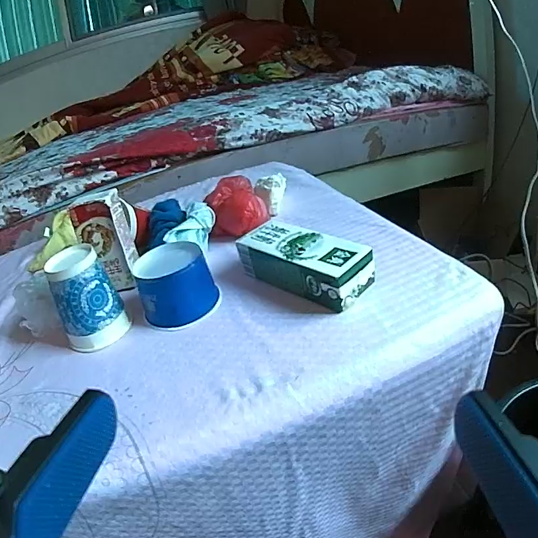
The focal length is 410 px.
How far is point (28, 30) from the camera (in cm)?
157.6
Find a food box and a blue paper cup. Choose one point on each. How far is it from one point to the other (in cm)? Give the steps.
Food box: pixel (324, 269), depth ≈ 33.0 cm
Blue paper cup: pixel (178, 287), depth ≈ 34.5 cm
Gap across the image ≈ 12.7 cm
Depth gap = 34.5 - 33.0 = 1.5 cm
Distance = √(gap across the image² + depth gap²) = √(12.7² + 1.5²) = 12.8 cm
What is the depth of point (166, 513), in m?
0.26
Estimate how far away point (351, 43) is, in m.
1.45
